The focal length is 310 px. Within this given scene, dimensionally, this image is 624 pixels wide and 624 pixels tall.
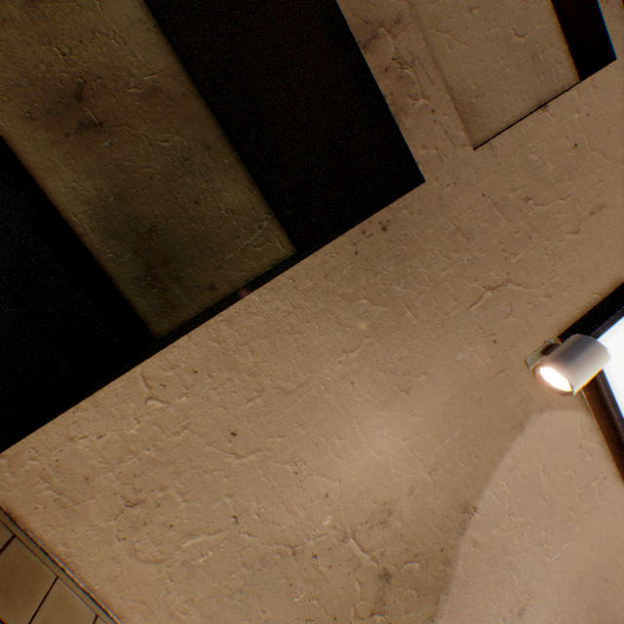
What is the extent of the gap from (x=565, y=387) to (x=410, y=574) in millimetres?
1878

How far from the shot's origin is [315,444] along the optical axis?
219 cm

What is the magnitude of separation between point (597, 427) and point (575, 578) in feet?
4.85

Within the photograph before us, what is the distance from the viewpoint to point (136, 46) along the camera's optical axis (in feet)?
18.3

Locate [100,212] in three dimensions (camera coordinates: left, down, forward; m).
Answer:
(3.81, -1.80, 5.62)

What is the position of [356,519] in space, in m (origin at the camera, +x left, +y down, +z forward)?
(-0.33, 1.54, 2.31)

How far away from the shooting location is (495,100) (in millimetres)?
2676

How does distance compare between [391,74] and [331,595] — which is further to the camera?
[331,595]

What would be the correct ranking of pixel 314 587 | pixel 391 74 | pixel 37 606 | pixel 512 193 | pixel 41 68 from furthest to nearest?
pixel 41 68
pixel 512 193
pixel 314 587
pixel 391 74
pixel 37 606

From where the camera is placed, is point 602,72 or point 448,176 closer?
point 448,176

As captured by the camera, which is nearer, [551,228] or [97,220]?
[551,228]

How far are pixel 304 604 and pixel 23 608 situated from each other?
5.51 feet

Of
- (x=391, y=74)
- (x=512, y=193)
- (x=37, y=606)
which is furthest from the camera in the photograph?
(x=512, y=193)

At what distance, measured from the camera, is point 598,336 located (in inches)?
97.2

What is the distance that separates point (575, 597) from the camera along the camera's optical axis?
2959 mm

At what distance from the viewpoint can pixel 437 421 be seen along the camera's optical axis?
2.43 metres

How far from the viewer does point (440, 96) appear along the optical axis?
7.33 ft

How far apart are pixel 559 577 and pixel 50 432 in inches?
170

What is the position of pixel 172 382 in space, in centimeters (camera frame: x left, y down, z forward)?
(86, 44, 192)

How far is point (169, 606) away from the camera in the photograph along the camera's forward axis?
2.02 m

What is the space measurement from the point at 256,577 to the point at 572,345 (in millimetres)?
2810

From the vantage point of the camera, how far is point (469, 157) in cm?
233

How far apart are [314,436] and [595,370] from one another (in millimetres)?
2063
